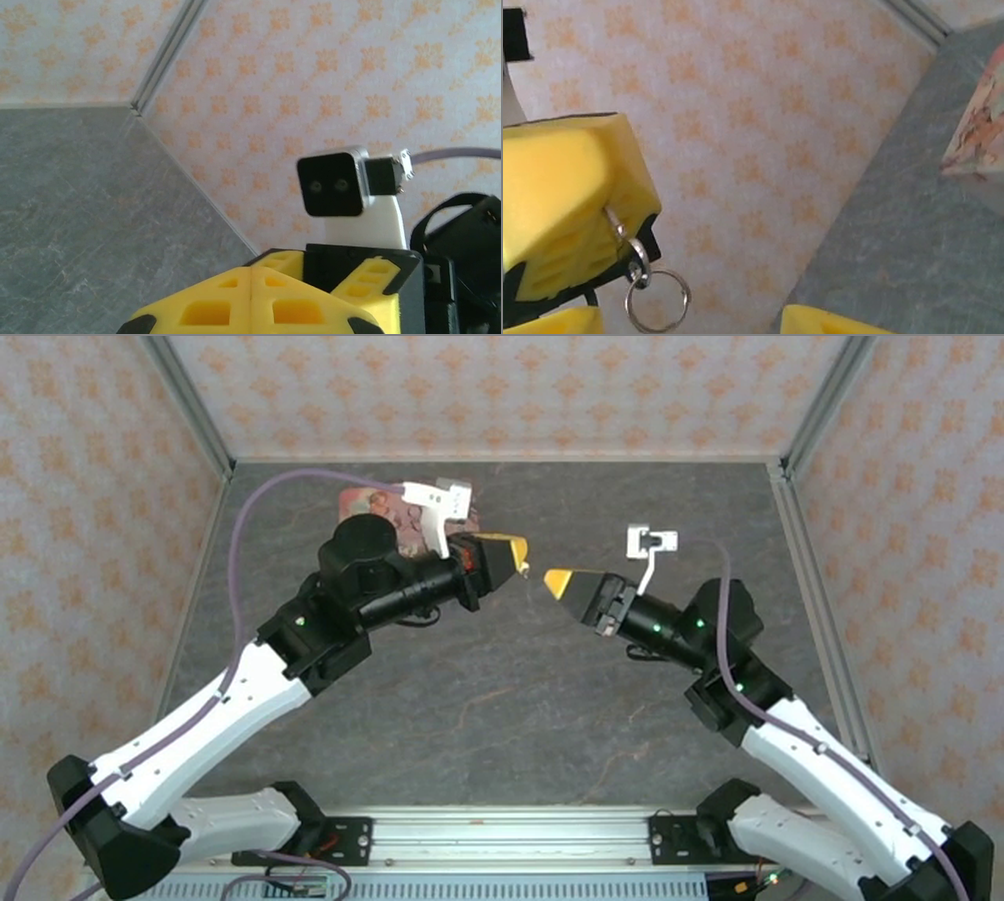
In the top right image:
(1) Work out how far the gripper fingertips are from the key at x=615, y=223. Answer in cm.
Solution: around 4.3cm
